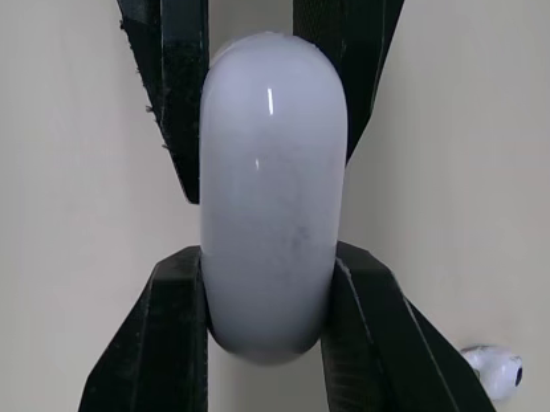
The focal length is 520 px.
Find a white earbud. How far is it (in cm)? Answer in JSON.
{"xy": [498, 367], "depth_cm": 17.7}
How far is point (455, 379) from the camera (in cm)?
6.3
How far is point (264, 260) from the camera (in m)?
0.07
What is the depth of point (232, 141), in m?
0.07
